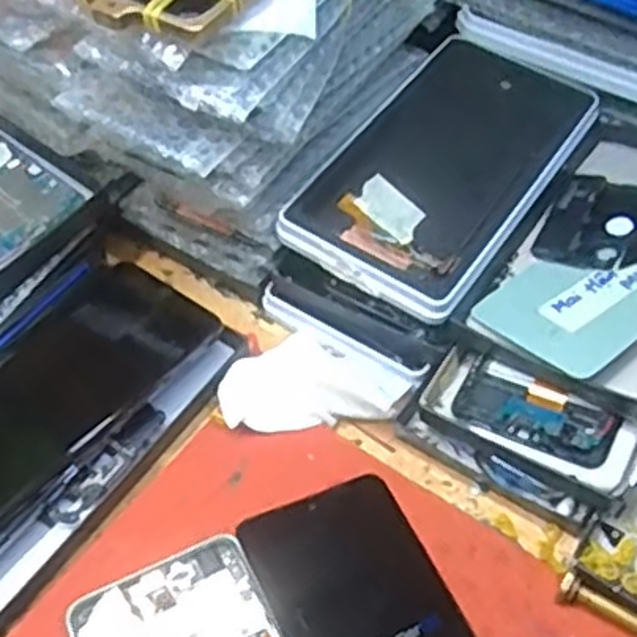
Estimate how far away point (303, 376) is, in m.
0.431
